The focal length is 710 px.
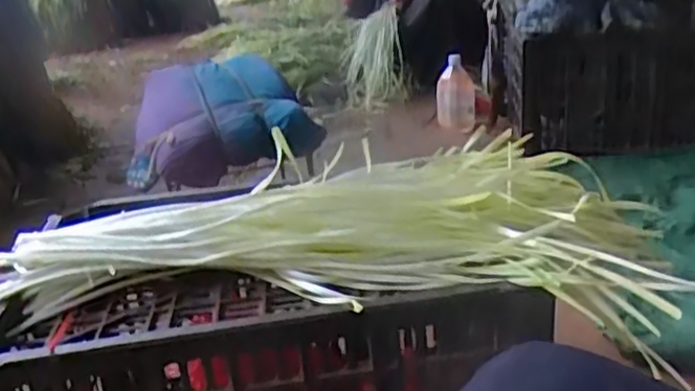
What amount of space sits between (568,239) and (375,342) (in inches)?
7.95

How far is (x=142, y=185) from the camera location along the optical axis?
48.68 inches

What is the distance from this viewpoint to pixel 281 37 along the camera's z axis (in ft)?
8.616

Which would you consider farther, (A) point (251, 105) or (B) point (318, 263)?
(A) point (251, 105)

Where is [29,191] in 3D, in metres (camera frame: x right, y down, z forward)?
(-0.811, -0.009, 1.810)

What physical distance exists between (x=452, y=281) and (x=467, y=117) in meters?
1.317

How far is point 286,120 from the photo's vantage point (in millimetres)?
1118

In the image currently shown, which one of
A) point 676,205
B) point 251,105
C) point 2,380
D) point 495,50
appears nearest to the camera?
point 2,380

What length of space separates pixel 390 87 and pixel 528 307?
5.826ft

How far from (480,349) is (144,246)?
0.325m

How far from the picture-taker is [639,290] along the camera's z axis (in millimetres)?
568

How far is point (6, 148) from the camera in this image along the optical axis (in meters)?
1.797

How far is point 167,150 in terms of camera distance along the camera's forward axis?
1116mm

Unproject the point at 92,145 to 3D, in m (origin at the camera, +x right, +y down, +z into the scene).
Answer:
(-0.754, -0.147, 2.097)

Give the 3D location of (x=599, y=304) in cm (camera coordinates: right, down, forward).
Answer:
(20.5, 8.9, 57.9)

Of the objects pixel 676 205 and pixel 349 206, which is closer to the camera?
pixel 349 206

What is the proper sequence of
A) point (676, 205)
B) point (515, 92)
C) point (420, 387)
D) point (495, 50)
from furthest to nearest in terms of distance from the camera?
point (495, 50) > point (515, 92) > point (676, 205) > point (420, 387)

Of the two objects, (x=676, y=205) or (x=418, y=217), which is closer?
(x=418, y=217)

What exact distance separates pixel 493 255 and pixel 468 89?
4.429 ft

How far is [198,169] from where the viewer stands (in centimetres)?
115.1

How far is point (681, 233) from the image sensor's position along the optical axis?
3.951ft

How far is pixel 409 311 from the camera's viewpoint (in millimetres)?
581

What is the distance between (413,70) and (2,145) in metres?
1.251
